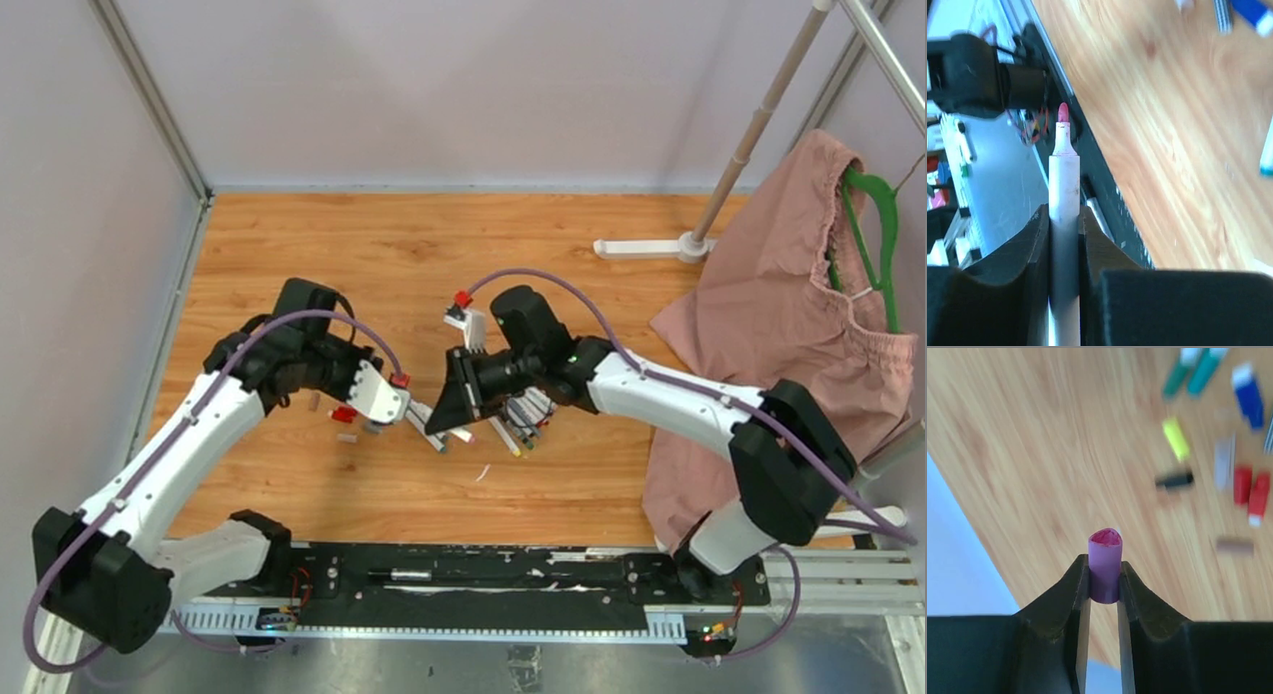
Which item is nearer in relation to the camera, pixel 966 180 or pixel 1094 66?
pixel 1094 66

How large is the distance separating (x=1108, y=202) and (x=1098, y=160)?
0.163 feet

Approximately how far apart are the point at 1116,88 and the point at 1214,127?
0.387ft

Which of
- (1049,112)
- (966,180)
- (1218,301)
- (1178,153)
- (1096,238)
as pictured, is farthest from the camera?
(966,180)

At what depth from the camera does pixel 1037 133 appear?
0.440 metres

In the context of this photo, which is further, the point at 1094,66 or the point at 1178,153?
the point at 1094,66

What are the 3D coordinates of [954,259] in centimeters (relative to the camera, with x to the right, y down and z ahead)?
(-44.3, 26.3, 91.6)

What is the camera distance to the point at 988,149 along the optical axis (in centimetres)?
62.8

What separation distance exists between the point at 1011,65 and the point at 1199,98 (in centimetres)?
23.3

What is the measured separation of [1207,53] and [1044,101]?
0.225 m

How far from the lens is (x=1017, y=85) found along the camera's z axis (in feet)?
1.214

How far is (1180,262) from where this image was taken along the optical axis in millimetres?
288

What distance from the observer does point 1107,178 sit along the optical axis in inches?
13.94

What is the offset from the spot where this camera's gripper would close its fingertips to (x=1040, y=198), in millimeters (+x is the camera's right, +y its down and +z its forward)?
(-76, 20, 326)

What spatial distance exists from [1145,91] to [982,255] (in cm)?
60.1

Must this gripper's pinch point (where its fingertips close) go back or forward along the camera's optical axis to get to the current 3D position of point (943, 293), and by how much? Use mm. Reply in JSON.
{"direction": "back", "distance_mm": 114}

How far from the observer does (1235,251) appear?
24.7 cm

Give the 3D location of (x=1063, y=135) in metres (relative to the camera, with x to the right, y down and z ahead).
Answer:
(-0.017, -0.017, 0.141)

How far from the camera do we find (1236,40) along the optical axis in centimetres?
22.9

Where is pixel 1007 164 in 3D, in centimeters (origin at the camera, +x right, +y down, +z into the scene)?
(-17.1, -1.5, 56.2)

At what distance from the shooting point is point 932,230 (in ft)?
6.555

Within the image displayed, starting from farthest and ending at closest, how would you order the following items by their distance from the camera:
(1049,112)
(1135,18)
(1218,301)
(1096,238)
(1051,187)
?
(1049,112), (1135,18), (1051,187), (1096,238), (1218,301)

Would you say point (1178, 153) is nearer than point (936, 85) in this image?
Yes

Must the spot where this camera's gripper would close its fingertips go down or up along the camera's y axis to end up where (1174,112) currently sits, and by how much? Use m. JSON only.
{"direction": "up", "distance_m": 0.072}

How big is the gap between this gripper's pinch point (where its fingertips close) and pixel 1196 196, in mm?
155

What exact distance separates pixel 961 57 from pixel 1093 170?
190mm

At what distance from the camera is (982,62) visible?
0.324 meters
